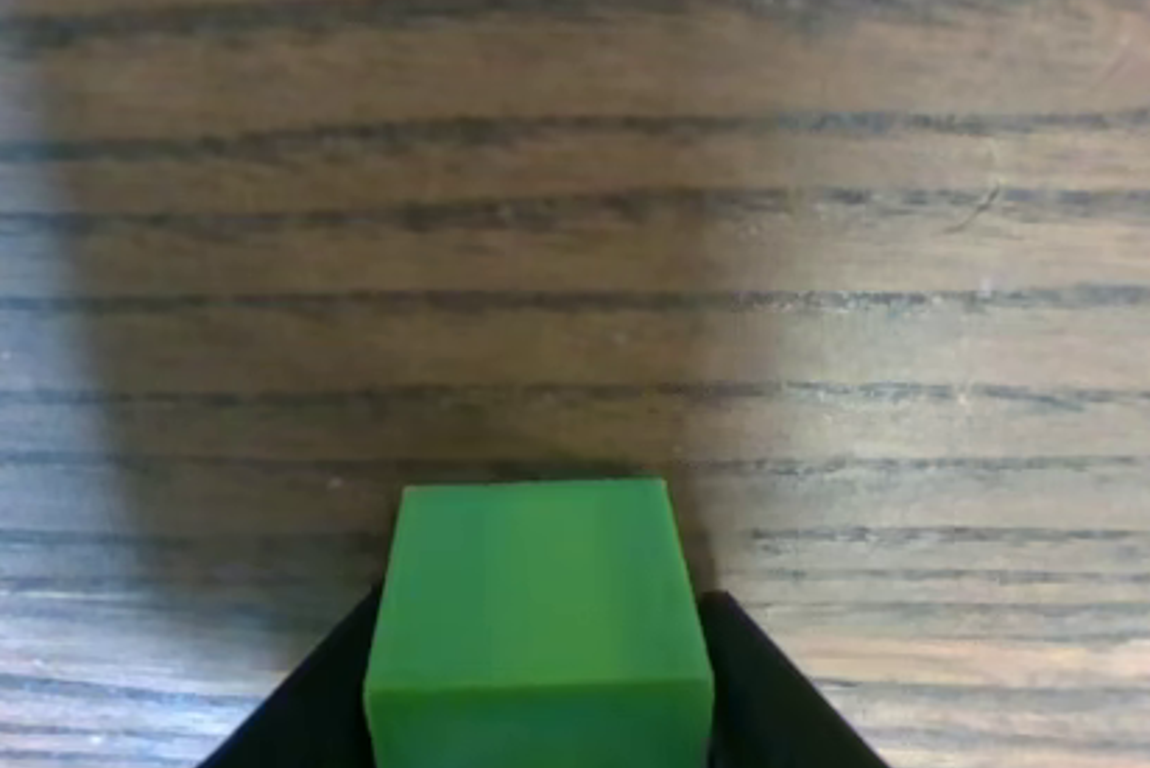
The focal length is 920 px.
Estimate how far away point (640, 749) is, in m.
0.071
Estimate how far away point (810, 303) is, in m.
0.088
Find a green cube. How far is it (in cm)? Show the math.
Location: (540, 668)
Endpoints: (369, 664), (707, 664)
Size in pixels = 707 - 369 = 338 px
Real size ≈ 2.6 cm
Distance from the camera = focal length · real size / size in pixels = 920 · 2.6 / 338 = 7.1 cm
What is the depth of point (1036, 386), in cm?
9.3
